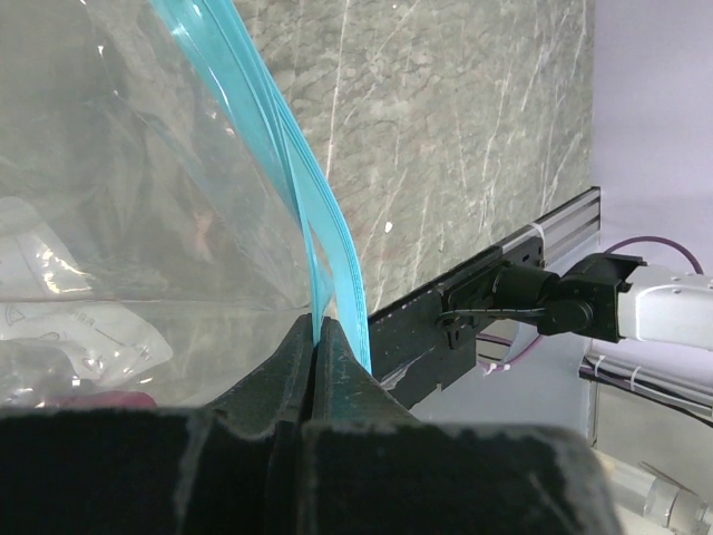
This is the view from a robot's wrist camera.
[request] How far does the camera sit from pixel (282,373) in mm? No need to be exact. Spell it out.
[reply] ninety-five millimetres
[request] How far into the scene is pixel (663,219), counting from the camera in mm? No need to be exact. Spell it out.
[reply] six hundred eighty millimetres
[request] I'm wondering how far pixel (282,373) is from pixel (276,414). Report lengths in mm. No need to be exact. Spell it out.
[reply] twenty millimetres
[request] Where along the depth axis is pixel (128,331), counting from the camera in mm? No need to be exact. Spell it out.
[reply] two hundred ninety-four millimetres
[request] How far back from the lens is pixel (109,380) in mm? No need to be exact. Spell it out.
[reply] two hundred ninety-three millimetres
